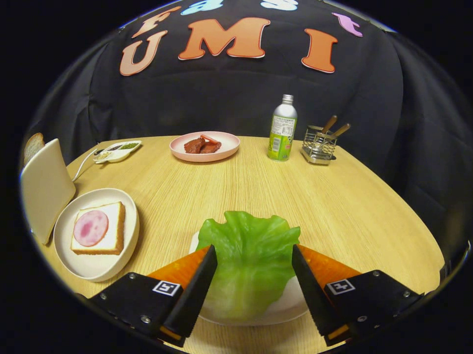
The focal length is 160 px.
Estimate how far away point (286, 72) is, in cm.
49.6
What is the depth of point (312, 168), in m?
0.411
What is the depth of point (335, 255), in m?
0.180
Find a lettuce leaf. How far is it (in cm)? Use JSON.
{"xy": [248, 260], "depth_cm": 15.1}
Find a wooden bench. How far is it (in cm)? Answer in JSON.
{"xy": [280, 196], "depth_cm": 29.4}
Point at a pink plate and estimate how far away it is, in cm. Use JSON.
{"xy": [205, 157], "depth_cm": 37.0}
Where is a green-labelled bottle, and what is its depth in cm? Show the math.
Pixel: (282, 129)
Opposite edges: (271, 125), (295, 129)
Size in pixels = √((295 − 271)² + (129 − 125)²) = 24 px
Physical size ≈ 5.9 cm
Depth = focal length × physical size ÷ size in pixels = 160 × 5.9 ÷ 24 = 39.3 cm
